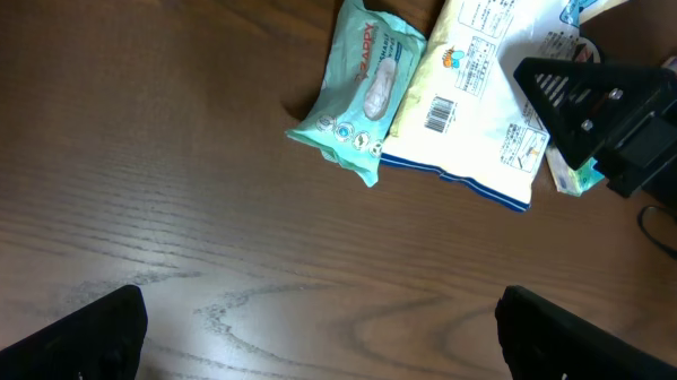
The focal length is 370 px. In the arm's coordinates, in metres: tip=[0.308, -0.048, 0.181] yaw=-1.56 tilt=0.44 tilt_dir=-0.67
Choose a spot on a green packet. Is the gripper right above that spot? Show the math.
Green packet: at (376, 50)
Spot straight below the gripper: (244, 193)
Error right in the image: about 0.087 m
Error up in the image: about 0.102 m
Image right, in the arm's axes = (cos(yaw), sin(yaw)) = (cos(-1.56), sin(-1.56)) = (0.011, -1.000)
Image up, in the arm's axes = (-sin(yaw), cos(yaw)) = (1.000, 0.011)
Move = error right * image right + error up * image up = 0.087 * (0.011, -1.000) + 0.102 * (1.000, 0.011) = (0.103, -0.086) m
New position = tip + move = (0.308, -0.048) + (0.103, -0.086) = (0.411, -0.134) m
Length of the move = sqrt(0.103^2 + (-0.086)^2) = 0.134 m
Lined up (within 0.02 m)? 0.134 >= 0.02, so no
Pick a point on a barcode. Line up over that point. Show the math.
Barcode: at (442, 106)
Spot straight below the gripper: (244, 193)
Error right in the image: about 0.140 m
Error up in the image: about 0.065 m
Image right, in the arm's axes = (cos(yaw), sin(yaw)) = (cos(-1.56), sin(-1.56)) = (0.011, -1.000)
Image up, in the arm's axes = (-sin(yaw), cos(yaw)) = (1.000, 0.011)
Move = error right * image right + error up * image up = 0.140 * (0.011, -1.000) + 0.065 * (1.000, 0.011) = (0.067, -0.139) m
New position = tip + move = (0.308, -0.048) + (0.067, -0.139) = (0.375, -0.187) m
Length of the move = sqrt(0.067^2 + (-0.139)^2) = 0.154 m
Lined up before the move (within 0.02 m)? 0.154 >= 0.02, so no
